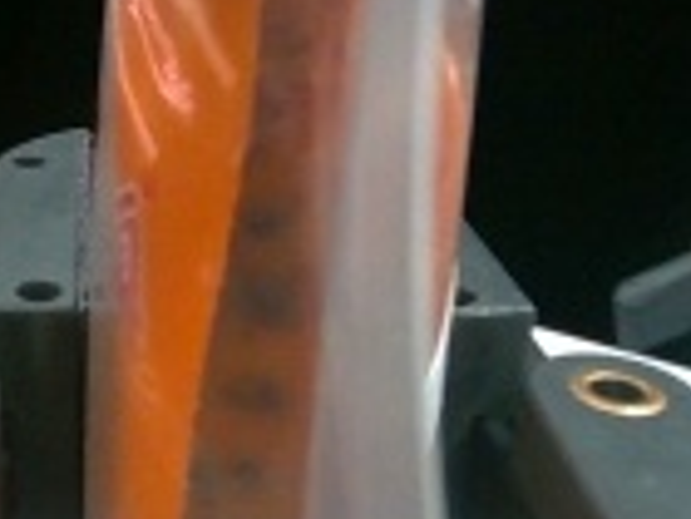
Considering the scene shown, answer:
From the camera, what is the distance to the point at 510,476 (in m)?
0.084

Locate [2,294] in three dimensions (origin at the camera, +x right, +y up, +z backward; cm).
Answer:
(-2.8, -0.3, -8.4)

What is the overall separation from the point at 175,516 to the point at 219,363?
1.1 centimetres

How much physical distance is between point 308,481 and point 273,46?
2.7cm

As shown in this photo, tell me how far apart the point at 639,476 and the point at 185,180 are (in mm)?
34

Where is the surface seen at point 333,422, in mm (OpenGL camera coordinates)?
(-1, -10, -69)

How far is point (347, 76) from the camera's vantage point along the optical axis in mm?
65

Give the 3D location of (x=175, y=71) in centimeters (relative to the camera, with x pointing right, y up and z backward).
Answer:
(-1.1, 1.2, -6.6)

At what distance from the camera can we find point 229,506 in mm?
70

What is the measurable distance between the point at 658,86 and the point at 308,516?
1096 millimetres

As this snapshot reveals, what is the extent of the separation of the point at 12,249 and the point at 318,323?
0.123ft

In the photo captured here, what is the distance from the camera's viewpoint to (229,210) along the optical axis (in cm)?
6.6

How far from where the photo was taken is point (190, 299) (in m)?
0.067

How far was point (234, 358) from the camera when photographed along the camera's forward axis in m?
0.068

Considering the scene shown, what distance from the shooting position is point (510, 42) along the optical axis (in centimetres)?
115.7

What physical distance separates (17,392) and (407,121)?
1.52 inches

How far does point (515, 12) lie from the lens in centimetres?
114.6

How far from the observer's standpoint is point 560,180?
1172 mm

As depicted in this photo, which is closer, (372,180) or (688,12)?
(372,180)
